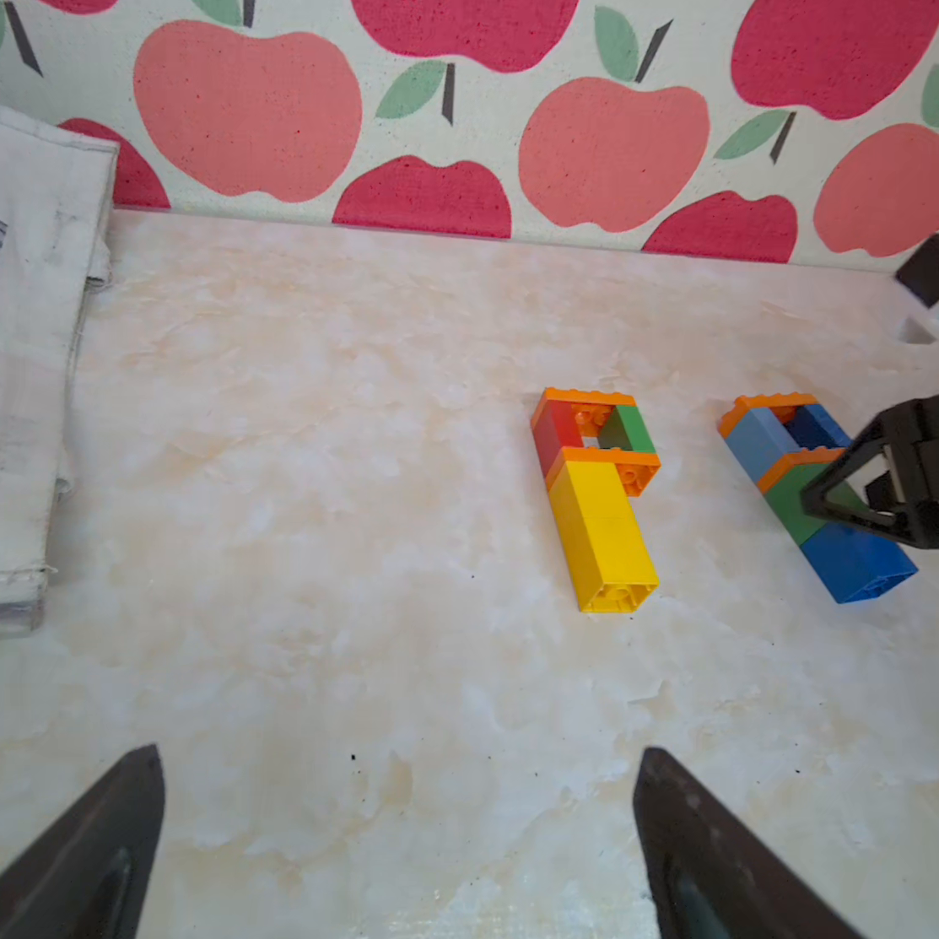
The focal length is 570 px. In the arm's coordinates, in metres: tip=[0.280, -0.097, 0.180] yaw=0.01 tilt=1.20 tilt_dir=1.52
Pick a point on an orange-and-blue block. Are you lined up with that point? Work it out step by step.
Orange-and-blue block: pixel (783, 434)
Going straight down, the gripper lands at: (329, 895)
Gap right in the picture ≈ 0.288 m
Gap up in the picture ≈ 0.239 m
Picture right, in the arm's axes = (cos(yaw), sin(yaw)) = (cos(0.01), sin(0.01)) = (1.000, 0.010)
Picture up, in the arm's axes = (-sin(yaw), cos(yaw)) = (-0.010, 1.000)
Move = gap right * picture right + gap up * picture up = 0.288 * (1.000, 0.010) + 0.239 * (-0.010, 1.000) = (0.286, 0.242) m
New position = tip + move = (0.280, -0.097) + (0.286, 0.242) = (0.566, 0.145) m
Distance to move = sqrt(0.286^2 + 0.242^2) = 0.375 m
Lined up (within 0.02 m)? 0.375 >= 0.02, so no
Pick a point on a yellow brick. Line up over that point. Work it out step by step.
Yellow brick: pixel (608, 560)
Going straight down, the gripper lands at: (329, 895)
Gap right in the picture ≈ 0.135 m
Gap up in the picture ≈ 0.134 m
Picture right, in the arm's axes = (cos(yaw), sin(yaw)) = (cos(0.01), sin(0.01)) = (1.000, 0.010)
Picture up, in the arm's axes = (-sin(yaw), cos(yaw)) = (-0.010, 1.000)
Move = gap right * picture right + gap up * picture up = 0.135 * (1.000, 0.010) + 0.134 * (-0.010, 1.000) = (0.134, 0.135) m
New position = tip + move = (0.280, -0.097) + (0.134, 0.135) = (0.414, 0.038) m
Distance to move = sqrt(0.134^2 + 0.135^2) = 0.190 m
Lined up already (within 0.02 m)? 0.190 >= 0.02, so no
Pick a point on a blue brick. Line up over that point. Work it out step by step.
Blue brick: pixel (861, 563)
Going straight down, the gripper lands at: (329, 895)
Gap right in the picture ≈ 0.294 m
Gap up in the picture ≈ 0.146 m
Picture right, in the arm's axes = (cos(yaw), sin(yaw)) = (cos(0.01), sin(0.01)) = (1.000, 0.010)
Picture up, in the arm's axes = (-sin(yaw), cos(yaw)) = (-0.010, 1.000)
Move = gap right * picture right + gap up * picture up = 0.294 * (1.000, 0.010) + 0.146 * (-0.010, 1.000) = (0.293, 0.149) m
New position = tip + move = (0.280, -0.097) + (0.293, 0.149) = (0.573, 0.052) m
Distance to move = sqrt(0.293^2 + 0.149^2) = 0.329 m
Lined up already (within 0.02 m)? 0.329 >= 0.02, so no
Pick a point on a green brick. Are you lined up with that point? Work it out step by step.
Green brick: pixel (625, 434)
Going straight down, the gripper lands at: (329, 895)
Gap right in the picture ≈ 0.171 m
Gap up in the picture ≈ 0.226 m
Picture right, in the arm's axes = (cos(yaw), sin(yaw)) = (cos(0.01), sin(0.01)) = (1.000, 0.010)
Picture up, in the arm's axes = (-sin(yaw), cos(yaw)) = (-0.010, 1.000)
Move = gap right * picture right + gap up * picture up = 0.171 * (1.000, 0.010) + 0.226 * (-0.010, 1.000) = (0.169, 0.228) m
New position = tip + move = (0.280, -0.097) + (0.169, 0.228) = (0.449, 0.131) m
Distance to move = sqrt(0.169^2 + 0.228^2) = 0.284 m
Lined up (within 0.02 m)? 0.284 >= 0.02, so no
